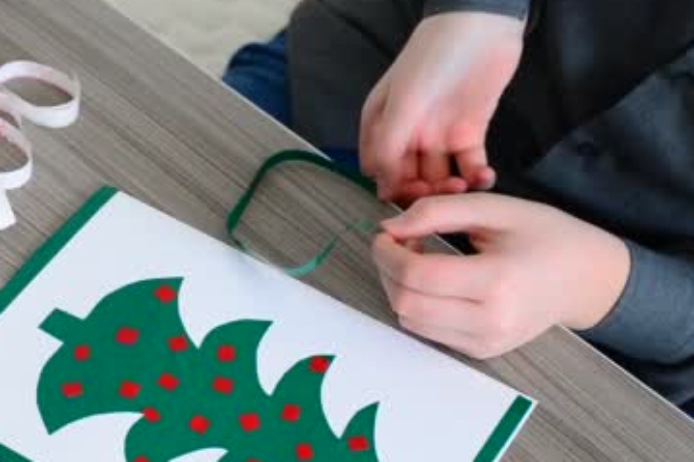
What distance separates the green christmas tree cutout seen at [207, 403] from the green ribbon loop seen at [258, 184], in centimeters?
~14.8 cm
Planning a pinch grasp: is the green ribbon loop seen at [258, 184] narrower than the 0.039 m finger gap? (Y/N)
N
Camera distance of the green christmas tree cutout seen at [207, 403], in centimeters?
Its depth is about 88.6 cm.
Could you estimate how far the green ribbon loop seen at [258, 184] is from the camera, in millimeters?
Depth: 969 mm.
